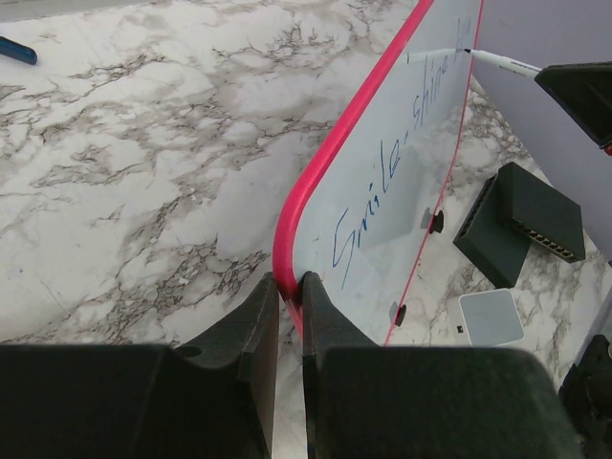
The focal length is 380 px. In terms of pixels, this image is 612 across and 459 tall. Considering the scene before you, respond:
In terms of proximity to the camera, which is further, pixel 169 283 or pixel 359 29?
pixel 359 29

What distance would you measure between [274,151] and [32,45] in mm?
251

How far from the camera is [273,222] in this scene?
401 millimetres

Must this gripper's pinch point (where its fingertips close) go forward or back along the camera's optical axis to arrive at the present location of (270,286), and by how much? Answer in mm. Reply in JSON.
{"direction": "back", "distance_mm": 24}

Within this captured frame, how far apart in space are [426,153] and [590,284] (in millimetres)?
518

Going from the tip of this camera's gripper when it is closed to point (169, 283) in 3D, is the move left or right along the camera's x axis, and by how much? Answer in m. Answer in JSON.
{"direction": "left", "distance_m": 0.119}

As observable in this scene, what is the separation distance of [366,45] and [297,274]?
54.3cm

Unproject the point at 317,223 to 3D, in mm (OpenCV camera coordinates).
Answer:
(3, -4, 142)

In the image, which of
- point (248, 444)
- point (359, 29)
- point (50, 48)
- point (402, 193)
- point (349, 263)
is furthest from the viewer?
point (359, 29)

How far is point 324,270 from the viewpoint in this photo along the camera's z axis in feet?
0.531

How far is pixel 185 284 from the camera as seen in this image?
34.2 centimetres

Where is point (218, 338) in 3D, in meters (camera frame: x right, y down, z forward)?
(-0.020, 0.023, 0.082)

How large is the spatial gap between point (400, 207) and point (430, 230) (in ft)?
0.781

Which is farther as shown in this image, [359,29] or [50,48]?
[359,29]

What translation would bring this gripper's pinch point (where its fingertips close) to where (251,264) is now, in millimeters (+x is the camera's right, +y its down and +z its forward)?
(-50, 11, 226)

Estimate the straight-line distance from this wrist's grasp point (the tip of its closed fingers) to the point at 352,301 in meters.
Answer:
0.077

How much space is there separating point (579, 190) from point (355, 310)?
662 mm

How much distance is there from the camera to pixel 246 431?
0.065m

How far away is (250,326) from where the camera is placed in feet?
0.296

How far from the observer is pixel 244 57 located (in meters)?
0.459

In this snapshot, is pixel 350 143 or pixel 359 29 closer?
pixel 350 143

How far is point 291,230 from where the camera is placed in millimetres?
125

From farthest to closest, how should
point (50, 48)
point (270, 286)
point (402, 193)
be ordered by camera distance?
point (50, 48), point (402, 193), point (270, 286)

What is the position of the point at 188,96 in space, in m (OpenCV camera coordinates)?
(-0.131, -0.151, 0.407)

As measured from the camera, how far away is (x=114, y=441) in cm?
2.9

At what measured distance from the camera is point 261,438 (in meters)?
0.075

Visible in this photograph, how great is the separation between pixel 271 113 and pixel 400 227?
243 millimetres
